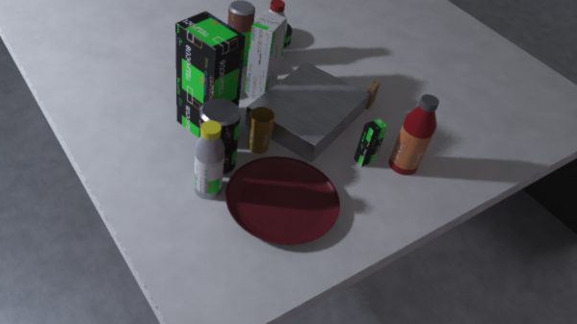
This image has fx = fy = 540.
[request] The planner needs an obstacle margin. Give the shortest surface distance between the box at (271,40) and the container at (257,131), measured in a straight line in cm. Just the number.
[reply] 10.5
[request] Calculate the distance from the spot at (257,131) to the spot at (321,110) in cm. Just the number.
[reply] 14.8
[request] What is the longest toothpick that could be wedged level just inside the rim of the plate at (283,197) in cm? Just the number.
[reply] 18.7
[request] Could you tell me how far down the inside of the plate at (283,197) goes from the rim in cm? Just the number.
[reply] 1.2
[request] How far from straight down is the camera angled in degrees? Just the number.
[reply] 45
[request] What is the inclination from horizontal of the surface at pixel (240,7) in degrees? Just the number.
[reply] 2
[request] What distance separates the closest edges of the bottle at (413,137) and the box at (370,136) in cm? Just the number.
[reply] 2.6
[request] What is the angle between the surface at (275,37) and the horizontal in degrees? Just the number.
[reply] 89
